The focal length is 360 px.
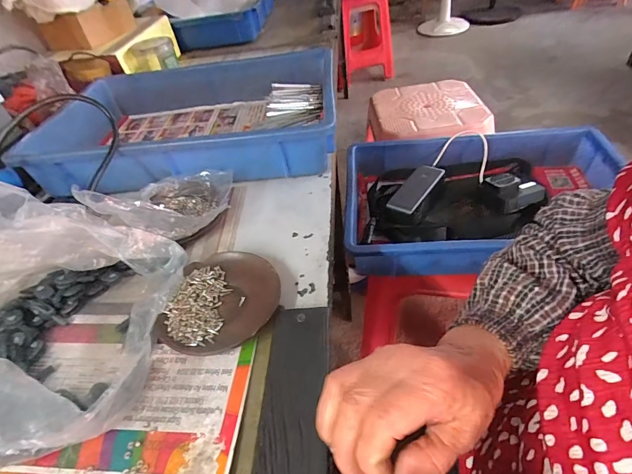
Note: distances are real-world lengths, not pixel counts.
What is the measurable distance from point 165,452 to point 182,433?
1.6 centimetres

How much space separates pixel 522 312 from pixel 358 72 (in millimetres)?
2253

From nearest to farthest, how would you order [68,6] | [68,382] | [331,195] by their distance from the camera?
[68,382] < [331,195] < [68,6]

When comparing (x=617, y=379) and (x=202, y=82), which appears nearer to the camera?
(x=617, y=379)

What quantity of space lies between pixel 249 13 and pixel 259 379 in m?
0.953

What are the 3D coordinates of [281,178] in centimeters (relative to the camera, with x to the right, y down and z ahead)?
(-4.7, -7.9, 48.7)

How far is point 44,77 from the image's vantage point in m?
0.593

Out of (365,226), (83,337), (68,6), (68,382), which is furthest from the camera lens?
(68,6)

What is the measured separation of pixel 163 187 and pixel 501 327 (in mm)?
420

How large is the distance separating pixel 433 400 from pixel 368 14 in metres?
2.408

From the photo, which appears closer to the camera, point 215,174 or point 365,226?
point 215,174

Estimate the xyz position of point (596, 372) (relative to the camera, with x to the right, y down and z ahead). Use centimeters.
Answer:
(16.7, 8.1, 21.4)

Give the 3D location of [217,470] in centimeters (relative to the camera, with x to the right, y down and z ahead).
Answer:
(-6.7, 15.8, 24.2)

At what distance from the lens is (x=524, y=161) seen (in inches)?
26.40

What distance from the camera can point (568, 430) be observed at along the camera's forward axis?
0.221m

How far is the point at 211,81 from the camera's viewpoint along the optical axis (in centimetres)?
64.0

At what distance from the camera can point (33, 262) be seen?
0.313 m

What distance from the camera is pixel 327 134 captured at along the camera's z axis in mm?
427

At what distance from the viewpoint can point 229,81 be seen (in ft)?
2.107

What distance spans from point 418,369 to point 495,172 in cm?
58.7

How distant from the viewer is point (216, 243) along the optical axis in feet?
1.371

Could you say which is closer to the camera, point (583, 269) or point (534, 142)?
point (583, 269)

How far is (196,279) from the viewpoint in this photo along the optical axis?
35.8 centimetres
